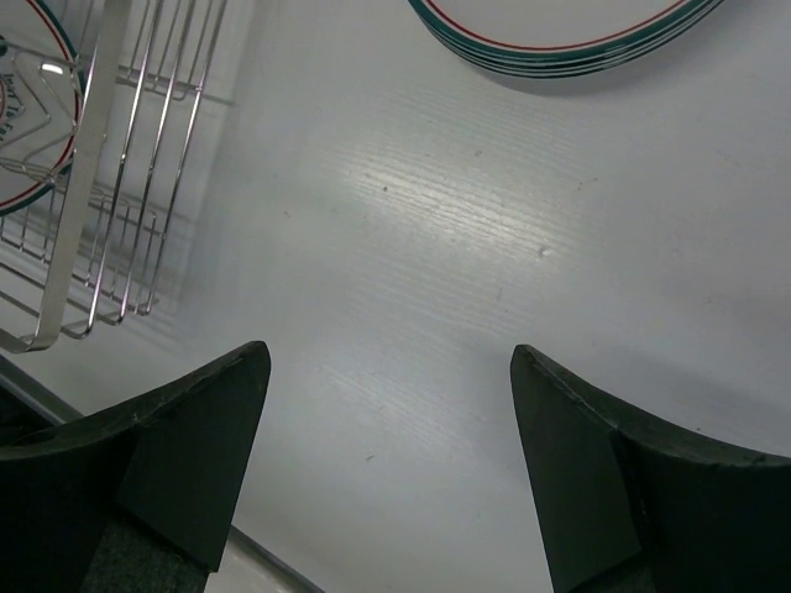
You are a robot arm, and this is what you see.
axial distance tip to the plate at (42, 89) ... 273 millimetres
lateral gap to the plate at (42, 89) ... 265 millimetres left
